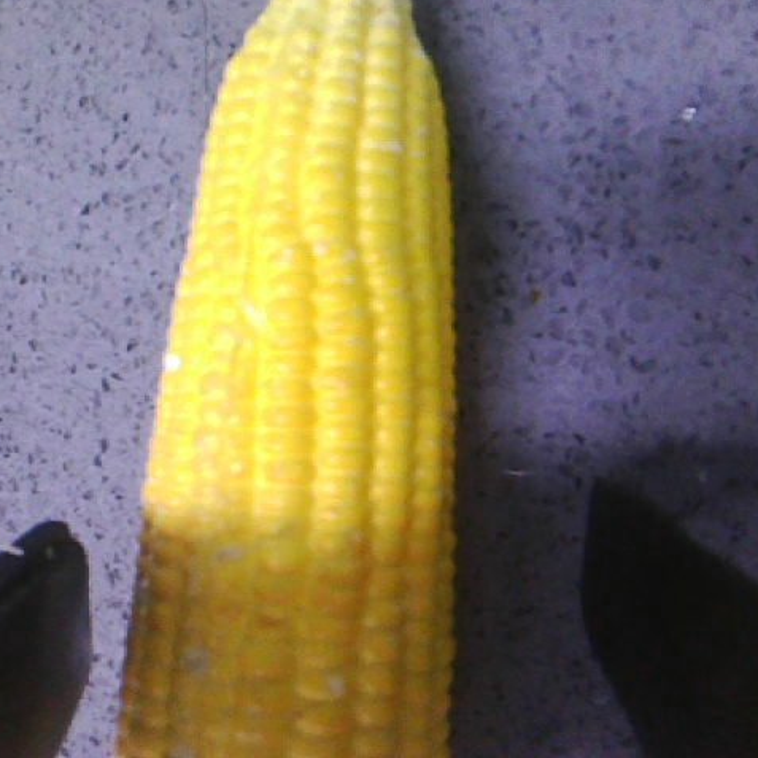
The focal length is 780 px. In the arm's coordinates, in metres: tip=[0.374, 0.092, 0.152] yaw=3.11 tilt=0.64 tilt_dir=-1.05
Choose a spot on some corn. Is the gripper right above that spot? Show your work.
Corn: pixel (290, 634)
Spot straight below the gripper: (345, 573)
Gap right in the picture ≈ -0.004 m
Gap up in the picture ≈ -0.007 m
Picture right, in the arm's axes = (cos(yaw), sin(yaw)) = (cos(3.11), sin(3.11)) = (-1.000, 0.032)
Picture up, in the arm's axes = (-sin(yaw), cos(yaw)) = (-0.032, -1.000)
Move = gap right · picture right + gap up · picture up = -0.004 · (-1.000, 0.032) + (-0.007) · (-0.032, -1.000) = (0.004, 0.007) m
Target = tip + move = (0.374, 0.092) + (0.004, 0.007) = (0.378, 0.099) m
Distance to move = √(0.004² + 0.007²) = 0.008 m
Lined up (within 0.02 m)? 0.008 < 0.02, so yes
